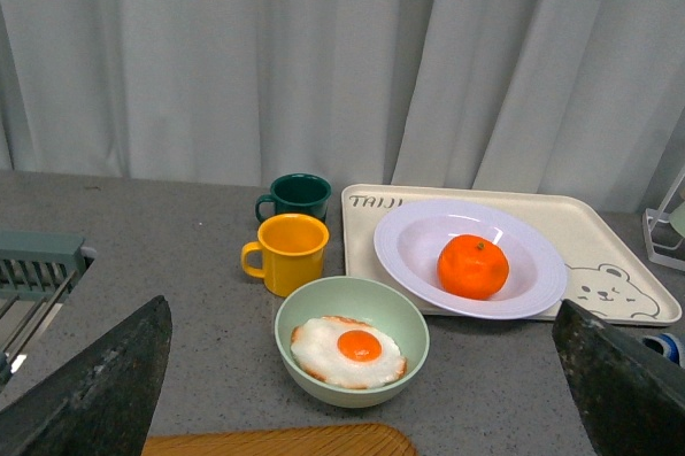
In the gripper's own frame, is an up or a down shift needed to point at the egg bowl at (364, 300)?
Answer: down
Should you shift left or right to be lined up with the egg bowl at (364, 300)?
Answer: right
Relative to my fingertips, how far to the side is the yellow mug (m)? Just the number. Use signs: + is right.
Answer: -0.037
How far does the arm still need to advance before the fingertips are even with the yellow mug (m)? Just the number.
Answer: 0.375
